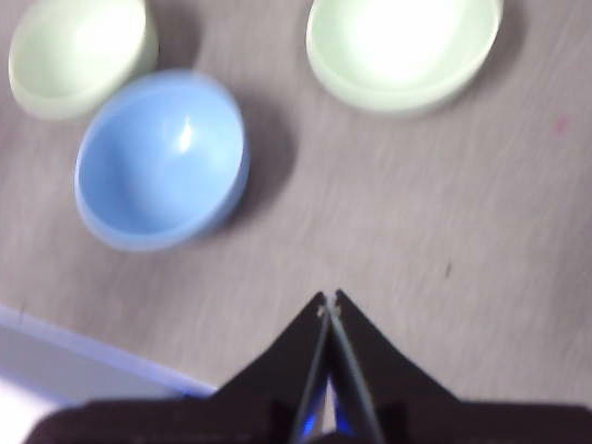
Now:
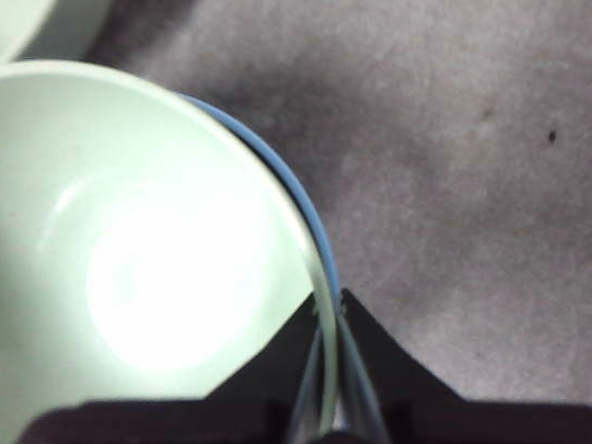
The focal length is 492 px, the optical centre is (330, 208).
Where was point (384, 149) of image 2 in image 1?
[280, 111]
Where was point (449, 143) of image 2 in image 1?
[308, 103]
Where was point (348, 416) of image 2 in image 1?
on the gripper
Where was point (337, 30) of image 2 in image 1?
[257, 67]
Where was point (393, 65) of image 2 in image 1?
[282, 76]
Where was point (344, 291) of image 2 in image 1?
on the gripper
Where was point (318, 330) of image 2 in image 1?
on the gripper
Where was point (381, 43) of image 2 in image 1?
[276, 69]
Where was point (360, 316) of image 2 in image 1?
on the gripper
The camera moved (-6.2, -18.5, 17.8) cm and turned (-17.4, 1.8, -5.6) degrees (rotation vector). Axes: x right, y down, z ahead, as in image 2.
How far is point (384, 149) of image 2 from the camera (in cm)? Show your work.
Match in image 1: (280, 111)
Lens distortion: small
Corrected for the turn = (280, 111) rotated by (17.4, -1.8, 5.6) degrees = (276, -66)
Parallax in y = -66 − 149 = -215 px
Pixels from centre = -66 − 208 = -274 px
Depth = (focal length × move down − pixels from centre × move ahead) ÷ parallax = (492 × (-18.5) − (-274) × 17.8) ÷ (-215) = (-9102 − (-4877.2)) ÷ (-215) = -4224.8 ÷ (-215) = 19.7 cm
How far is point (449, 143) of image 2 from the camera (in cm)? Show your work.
Match in image 1: (308, 103)
Lens distortion: small
Corrected for the turn = (308, 103) rotated by (17.4, -1.8, 5.6) degrees = (308, -73)
Parallax in y = -73 − 143 = -216 px
Pixels from centre = -73 − 208 = -281 px
Depth = (focal length × move down − pixels from centre × move ahead) ÷ parallax = (492 × (-18.5) − (-281) × 17.8) ÷ (-216) = (-9102 − (-5001.8)) ÷ (-216) = -4100.2 ÷ (-216) = 19.0 cm
